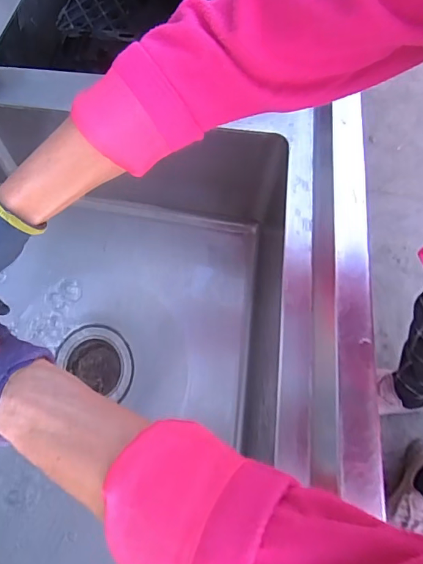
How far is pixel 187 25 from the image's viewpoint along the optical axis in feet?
0.866

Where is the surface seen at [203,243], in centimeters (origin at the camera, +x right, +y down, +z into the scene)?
(-1.9, -7.0, 70.0)

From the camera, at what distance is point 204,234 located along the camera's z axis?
0.697 meters

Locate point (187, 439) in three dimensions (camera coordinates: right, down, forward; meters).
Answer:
(-0.020, 0.084, 0.293)

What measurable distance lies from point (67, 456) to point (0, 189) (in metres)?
0.175

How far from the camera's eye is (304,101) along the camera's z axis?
0.292m

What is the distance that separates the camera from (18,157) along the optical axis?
612 mm

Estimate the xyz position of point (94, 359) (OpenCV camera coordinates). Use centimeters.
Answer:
(-18.2, 10.5, 67.8)

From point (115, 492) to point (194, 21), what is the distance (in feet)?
0.948

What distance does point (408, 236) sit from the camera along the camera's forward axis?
51.26 inches

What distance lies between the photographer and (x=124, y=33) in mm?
512

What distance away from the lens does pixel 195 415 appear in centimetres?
73.5

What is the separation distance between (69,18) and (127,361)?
50.3 cm

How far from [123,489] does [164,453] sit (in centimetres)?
2.9

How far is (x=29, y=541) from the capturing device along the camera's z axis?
0.572 metres

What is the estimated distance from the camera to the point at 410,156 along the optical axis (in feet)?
4.336

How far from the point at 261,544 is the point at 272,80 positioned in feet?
0.820

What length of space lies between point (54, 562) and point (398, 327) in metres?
0.923
